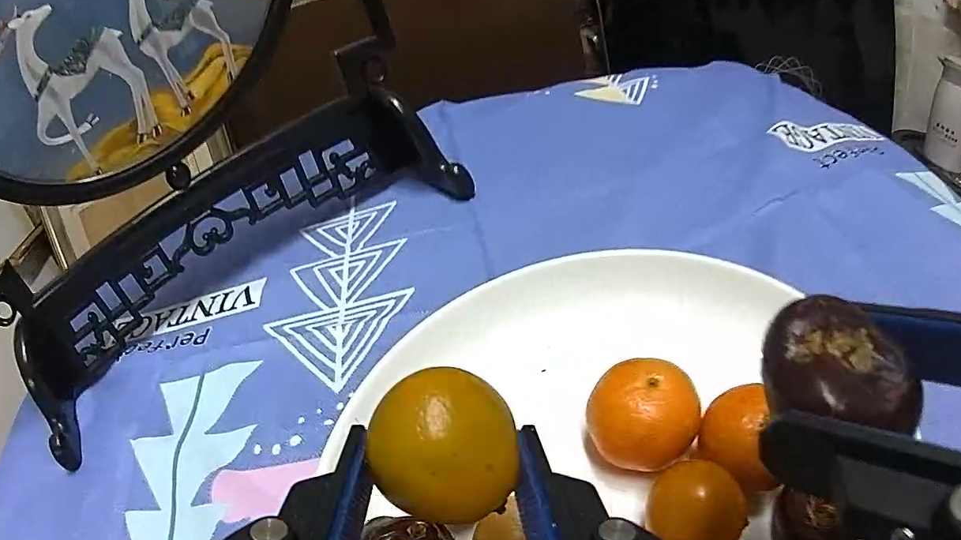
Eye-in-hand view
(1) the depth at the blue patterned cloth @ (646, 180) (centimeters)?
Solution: ~33.6 cm
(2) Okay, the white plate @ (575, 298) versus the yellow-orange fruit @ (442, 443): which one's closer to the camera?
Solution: The yellow-orange fruit
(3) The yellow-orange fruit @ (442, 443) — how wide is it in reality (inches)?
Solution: ~1.3 in
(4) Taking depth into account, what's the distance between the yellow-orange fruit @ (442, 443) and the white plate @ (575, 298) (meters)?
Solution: ~0.164 m
